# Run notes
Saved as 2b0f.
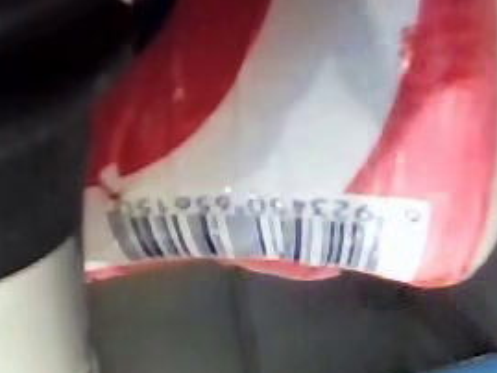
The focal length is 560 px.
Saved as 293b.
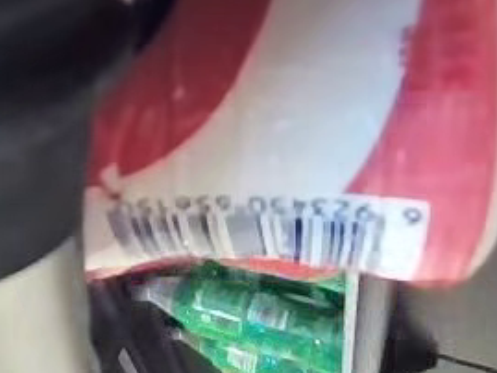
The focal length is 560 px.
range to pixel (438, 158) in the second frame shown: 9.5 centimeters
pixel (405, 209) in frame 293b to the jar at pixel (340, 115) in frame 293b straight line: 2.1 centimeters
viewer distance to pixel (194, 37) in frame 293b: 9.1 centimeters
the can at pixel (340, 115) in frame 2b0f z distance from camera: 7.8 centimeters
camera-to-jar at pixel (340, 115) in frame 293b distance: 9.3 centimeters
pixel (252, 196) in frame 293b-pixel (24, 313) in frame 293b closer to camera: pixel (24, 313) in frame 293b
